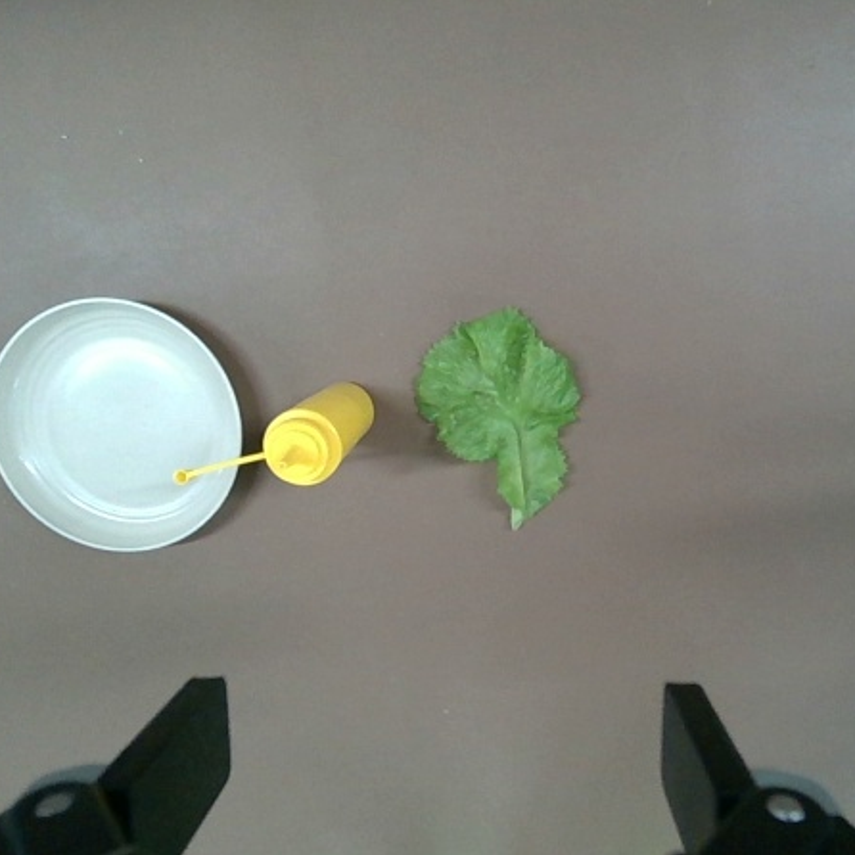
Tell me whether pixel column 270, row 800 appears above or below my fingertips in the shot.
below

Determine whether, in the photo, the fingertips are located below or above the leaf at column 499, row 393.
below

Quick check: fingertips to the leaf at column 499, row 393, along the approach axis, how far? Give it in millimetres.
411 millimetres

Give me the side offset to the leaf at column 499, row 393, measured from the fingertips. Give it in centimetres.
right by 1.3 centimetres

